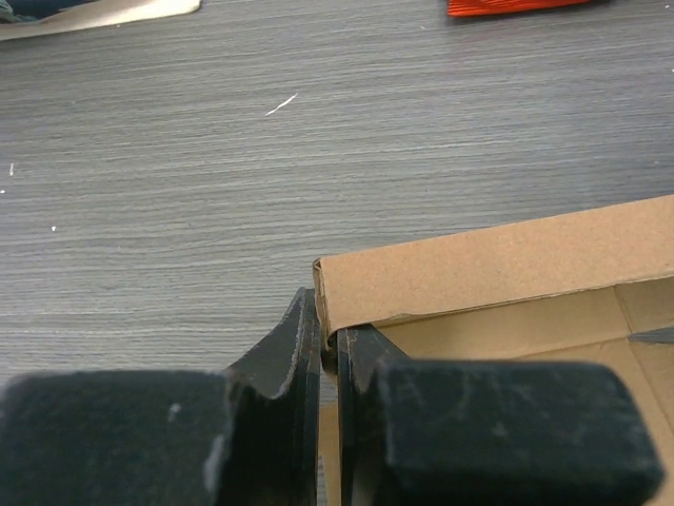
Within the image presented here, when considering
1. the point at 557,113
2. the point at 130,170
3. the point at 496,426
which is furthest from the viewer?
the point at 130,170

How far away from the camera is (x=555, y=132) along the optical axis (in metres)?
0.232

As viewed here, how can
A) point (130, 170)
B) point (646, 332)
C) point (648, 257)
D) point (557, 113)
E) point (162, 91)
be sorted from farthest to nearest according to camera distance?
point (162, 91) > point (130, 170) > point (557, 113) > point (646, 332) > point (648, 257)

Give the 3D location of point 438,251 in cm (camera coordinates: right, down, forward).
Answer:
(2.7, -0.1, 11.2)

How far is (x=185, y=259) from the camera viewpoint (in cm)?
22.5

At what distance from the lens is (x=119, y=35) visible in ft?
1.052

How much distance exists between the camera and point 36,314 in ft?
0.726

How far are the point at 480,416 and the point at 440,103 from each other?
24.9cm

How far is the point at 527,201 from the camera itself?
21.5 cm

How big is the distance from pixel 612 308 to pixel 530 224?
97mm

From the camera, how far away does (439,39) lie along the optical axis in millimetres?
276

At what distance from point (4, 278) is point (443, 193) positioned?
0.253 m

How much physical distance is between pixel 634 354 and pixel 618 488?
0.182 metres

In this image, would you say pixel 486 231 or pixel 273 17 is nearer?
pixel 486 231

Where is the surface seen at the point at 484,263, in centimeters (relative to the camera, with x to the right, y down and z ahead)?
(3.9, 0.2, 10.9)

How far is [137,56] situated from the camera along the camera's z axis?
1.006ft

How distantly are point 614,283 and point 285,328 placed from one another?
8.6cm

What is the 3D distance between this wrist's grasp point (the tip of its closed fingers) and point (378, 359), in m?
0.064

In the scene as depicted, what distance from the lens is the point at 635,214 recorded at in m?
0.113

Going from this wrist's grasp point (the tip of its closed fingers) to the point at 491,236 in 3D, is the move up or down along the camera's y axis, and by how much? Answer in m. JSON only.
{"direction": "up", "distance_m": 0.023}

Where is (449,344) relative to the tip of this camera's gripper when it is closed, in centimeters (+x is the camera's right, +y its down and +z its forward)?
(5.1, 2.0, 2.7)

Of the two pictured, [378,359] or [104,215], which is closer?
[378,359]

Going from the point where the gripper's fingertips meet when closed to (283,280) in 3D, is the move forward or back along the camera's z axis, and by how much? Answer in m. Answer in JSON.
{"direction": "forward", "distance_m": 0.063}

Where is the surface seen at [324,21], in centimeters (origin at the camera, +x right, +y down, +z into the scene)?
(-1.0, -16.9, 29.8)

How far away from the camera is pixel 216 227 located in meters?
0.232
